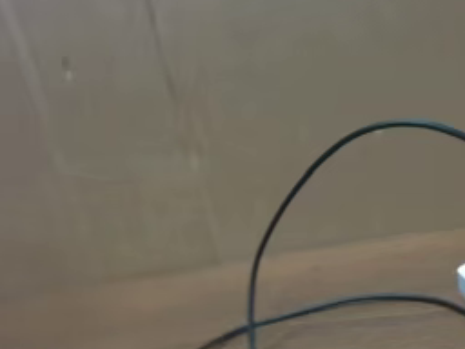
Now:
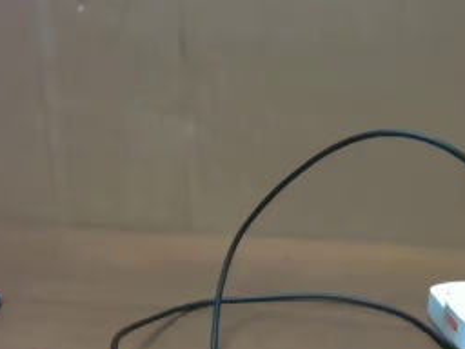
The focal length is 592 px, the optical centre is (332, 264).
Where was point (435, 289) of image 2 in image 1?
[462, 270]
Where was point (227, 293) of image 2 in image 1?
[260, 315]
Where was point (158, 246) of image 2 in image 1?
[189, 283]
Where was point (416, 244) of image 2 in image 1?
[439, 228]
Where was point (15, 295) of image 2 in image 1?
out of view
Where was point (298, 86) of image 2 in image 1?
[289, 100]
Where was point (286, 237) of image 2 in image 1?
[309, 249]
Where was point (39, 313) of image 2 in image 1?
out of view
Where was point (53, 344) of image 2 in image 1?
out of view
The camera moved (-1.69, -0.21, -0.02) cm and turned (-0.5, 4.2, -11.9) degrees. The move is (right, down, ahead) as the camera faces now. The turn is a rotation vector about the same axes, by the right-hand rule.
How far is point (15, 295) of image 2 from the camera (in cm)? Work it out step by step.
Match in image 1: out of view, so can't triangulate
Depth by eye ≈ 50.0 cm
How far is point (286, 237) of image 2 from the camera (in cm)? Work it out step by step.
Match in image 1: (309, 249)
Lens distortion: small
Corrected for the turn = (309, 249) rotated by (0.5, -4.2, 11.9) degrees = (270, 235)
Shift in x = 270 − 286 = -16 px
Pixels from centre = 270 − 332 = -62 px
Depth = (focal length × move right − pixels from centre × move ahead) ÷ shift = (592 × (-1.69) − (-62) × (-0.02)) ÷ (-16) = (-1000.48 − 1.24) ÷ (-16) = -1001.72 ÷ (-16) = 62.6 cm
